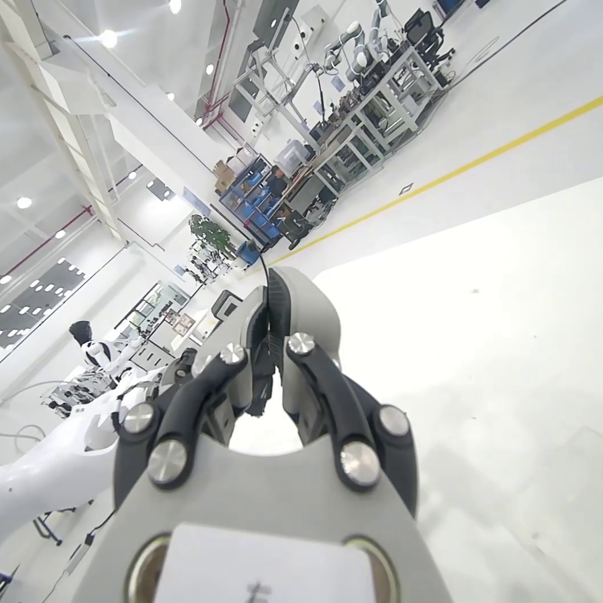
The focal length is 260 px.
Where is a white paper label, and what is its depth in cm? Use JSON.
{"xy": [209, 564], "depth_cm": 4.4}
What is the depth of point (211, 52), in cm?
561.4
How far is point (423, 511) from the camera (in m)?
0.248
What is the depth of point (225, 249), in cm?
550.2
